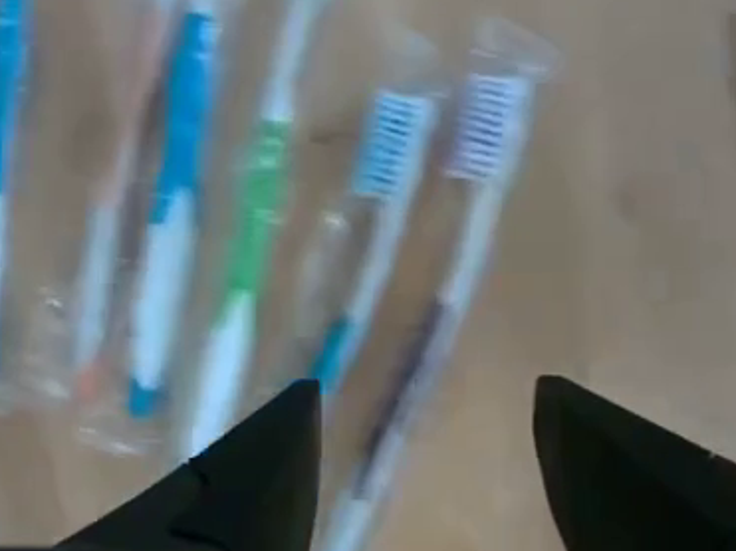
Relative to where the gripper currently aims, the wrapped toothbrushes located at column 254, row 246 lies 0.05 m left and 0.00 m up.
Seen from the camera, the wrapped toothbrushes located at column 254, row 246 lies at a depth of 0.19 m.
